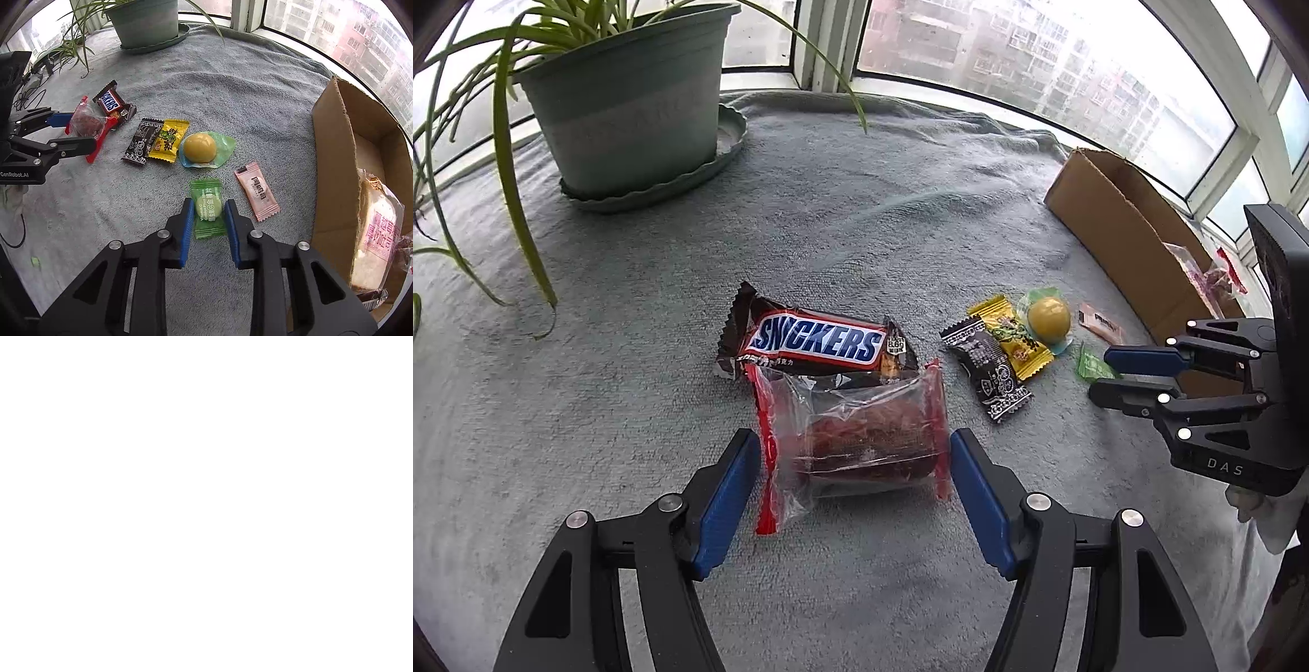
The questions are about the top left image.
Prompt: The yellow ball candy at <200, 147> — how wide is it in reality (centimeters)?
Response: The real-world width of the yellow ball candy at <200, 147> is close to 2.8 centimeters.

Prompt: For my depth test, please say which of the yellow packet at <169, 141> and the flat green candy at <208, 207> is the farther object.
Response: Out of the yellow packet at <169, 141> and the flat green candy at <208, 207>, the one further from the camera is the yellow packet.

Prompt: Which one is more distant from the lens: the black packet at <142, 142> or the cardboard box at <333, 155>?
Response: Between the black packet at <142, 142> and the cardboard box at <333, 155>, the object deeper in the scene is the black packet.

